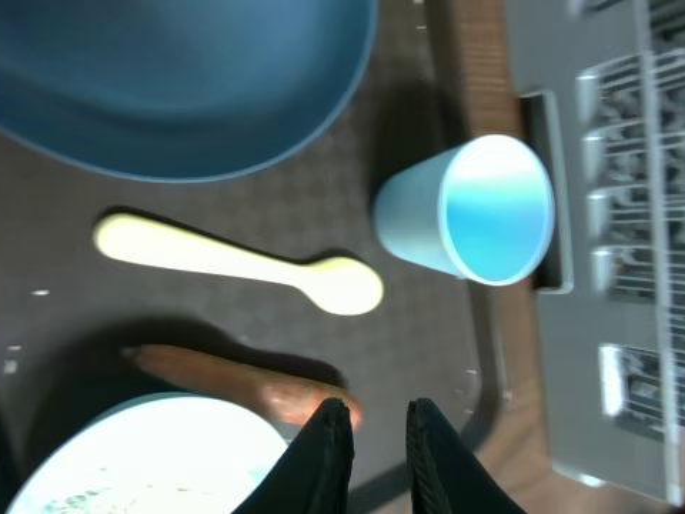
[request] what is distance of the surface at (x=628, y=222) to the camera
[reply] approximately 29.3 cm
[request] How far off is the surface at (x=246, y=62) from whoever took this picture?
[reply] approximately 25.3 cm
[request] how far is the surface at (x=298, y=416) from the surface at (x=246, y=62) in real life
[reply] approximately 19.3 cm
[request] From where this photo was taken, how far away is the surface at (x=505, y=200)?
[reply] approximately 26.2 cm
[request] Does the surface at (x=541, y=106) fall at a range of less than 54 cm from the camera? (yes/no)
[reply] yes
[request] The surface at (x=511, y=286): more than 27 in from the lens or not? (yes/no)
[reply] no
